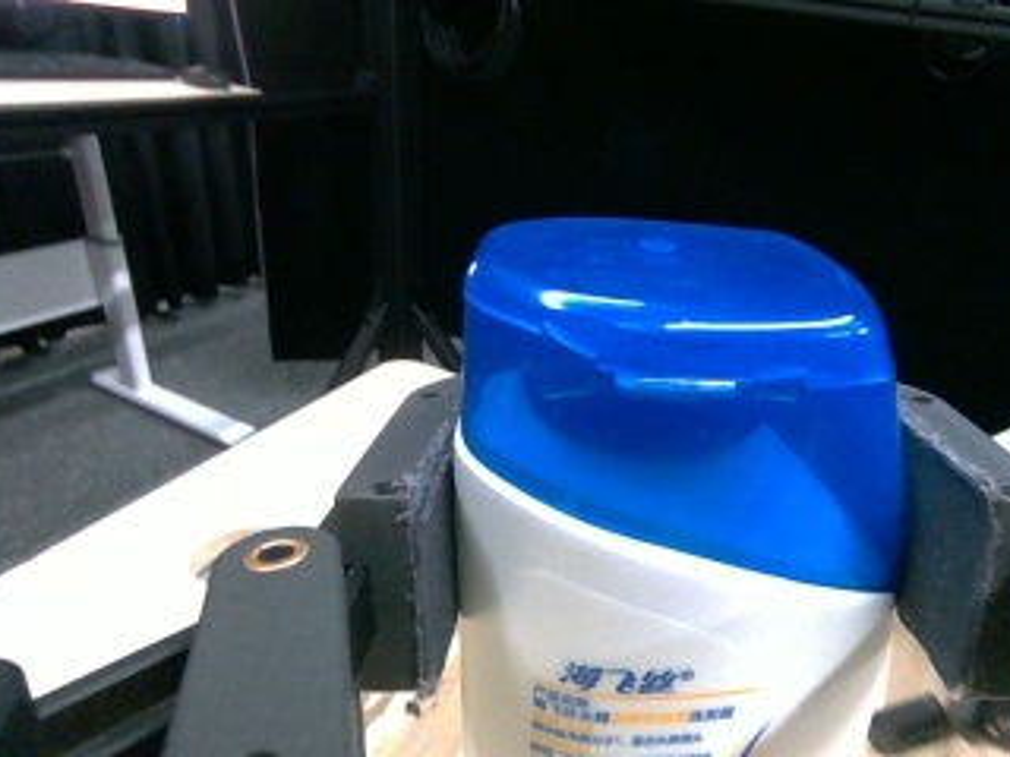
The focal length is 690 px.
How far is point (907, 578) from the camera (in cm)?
8.4
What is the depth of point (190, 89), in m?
1.124
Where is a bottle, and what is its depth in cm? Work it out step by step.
Location: (648, 663)
Endpoints: (456, 487), (904, 487)
Size in pixels = 904 - 456 = 448 px
Actual size ~ 5.2 cm
Distance from the camera = focal length * actual size / size in pixels = 690 * 5.2 / 448 = 8.0 cm
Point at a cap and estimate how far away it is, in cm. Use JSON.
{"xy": [680, 392], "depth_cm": 6.7}
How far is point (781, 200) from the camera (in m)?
1.138
